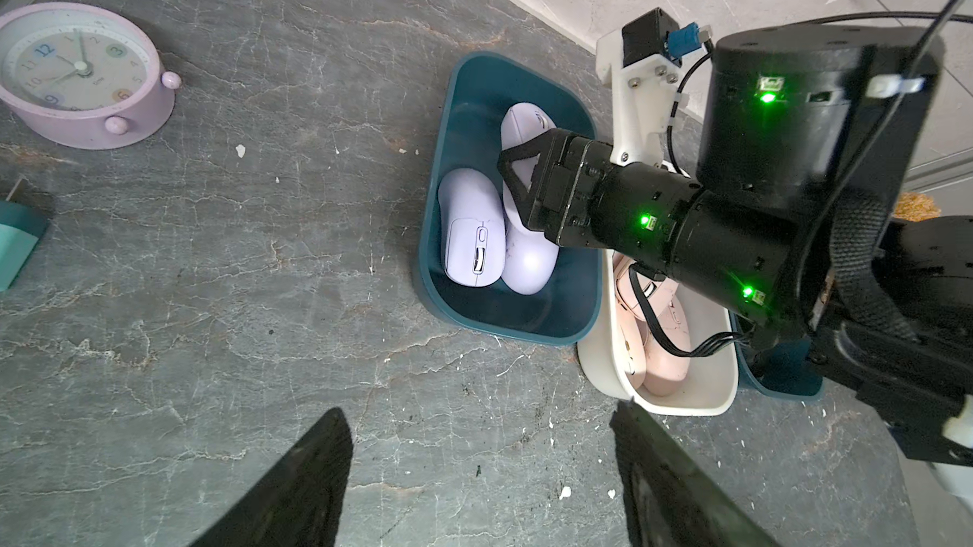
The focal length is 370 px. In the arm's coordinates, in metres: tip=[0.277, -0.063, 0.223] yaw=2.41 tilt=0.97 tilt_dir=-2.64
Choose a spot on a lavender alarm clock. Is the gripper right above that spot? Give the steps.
Lavender alarm clock: at (75, 72)
Going straight down, the gripper lands at: (361, 411)
Offset right in the picture ≈ -0.213 m
Offset up in the picture ≈ 0.196 m
Picture right, in the arm's axes = (cos(yaw), sin(yaw)) = (cos(2.41), sin(2.41)) = (-0.744, 0.668)
Picture up, in the arm's axes = (-sin(yaw), cos(yaw)) = (-0.668, -0.744)
Move = offset right × picture right + offset up × picture up = -0.213 × (-0.744, 0.668) + 0.196 × (-0.668, -0.744) = (0.028, -0.288) m
New position = tip + move = (0.277, -0.063) + (0.028, -0.288) = (0.305, -0.351) m
Length of the move = √(0.028² + (-0.288)²) = 0.289 m
Lined up (within 0.02 m)? 0.289 ≥ 0.02, so no
